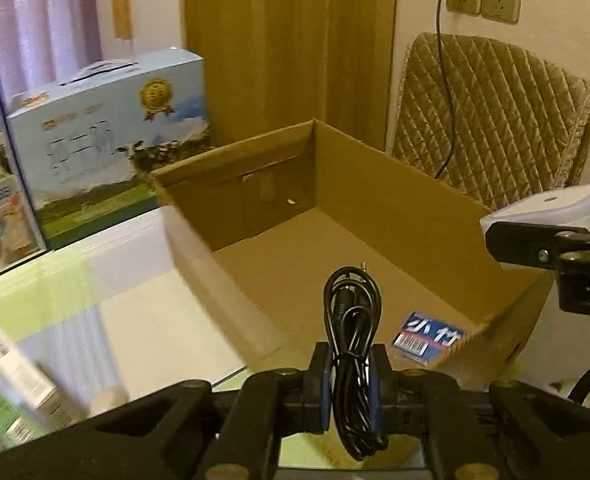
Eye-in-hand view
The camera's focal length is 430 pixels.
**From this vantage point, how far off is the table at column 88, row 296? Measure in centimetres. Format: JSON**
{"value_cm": 46.5}

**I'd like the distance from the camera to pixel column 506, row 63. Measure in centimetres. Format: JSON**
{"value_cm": 65.3}

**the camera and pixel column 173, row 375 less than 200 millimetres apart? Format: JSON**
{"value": false}

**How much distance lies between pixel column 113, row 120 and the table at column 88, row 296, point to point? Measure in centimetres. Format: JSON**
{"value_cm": 22.0}

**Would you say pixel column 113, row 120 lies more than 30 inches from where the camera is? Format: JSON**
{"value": false}

